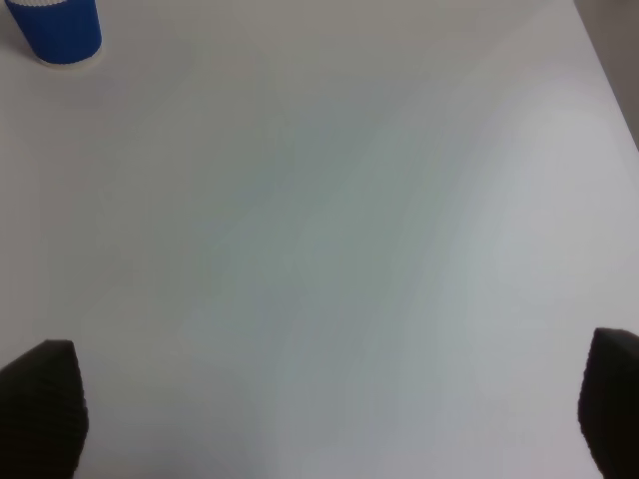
| camera distance difference the spot at (390, 84) vs the spot at (217, 318) | 0.153 m. |
| the spot at (325, 462) depth from viewpoint | 0.333 m. |
| the spot at (569, 123) depth value | 0.514 m. |
